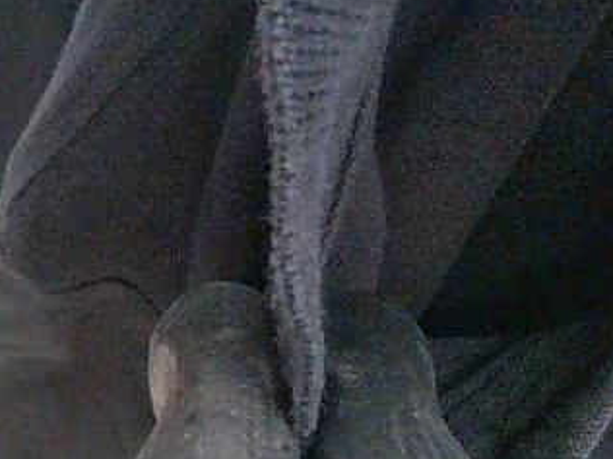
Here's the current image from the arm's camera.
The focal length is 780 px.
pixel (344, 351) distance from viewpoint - 0.08 meters
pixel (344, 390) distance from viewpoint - 0.07 meters
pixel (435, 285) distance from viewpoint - 0.12 meters
